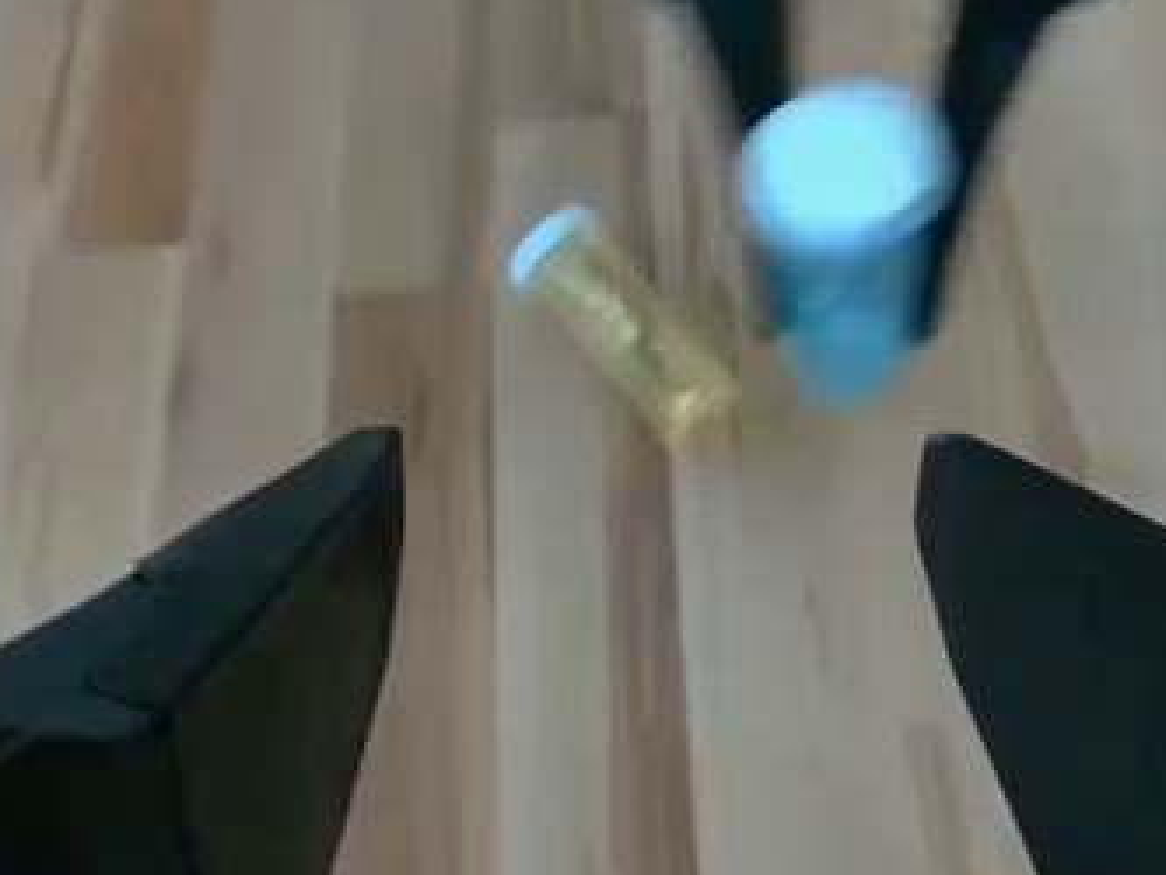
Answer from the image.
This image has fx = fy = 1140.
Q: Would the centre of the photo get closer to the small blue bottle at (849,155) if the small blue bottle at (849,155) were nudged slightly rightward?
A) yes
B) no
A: B
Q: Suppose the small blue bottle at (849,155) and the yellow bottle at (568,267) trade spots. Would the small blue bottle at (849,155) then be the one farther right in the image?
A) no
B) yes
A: A
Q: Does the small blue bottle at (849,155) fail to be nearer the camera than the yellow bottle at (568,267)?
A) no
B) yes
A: A
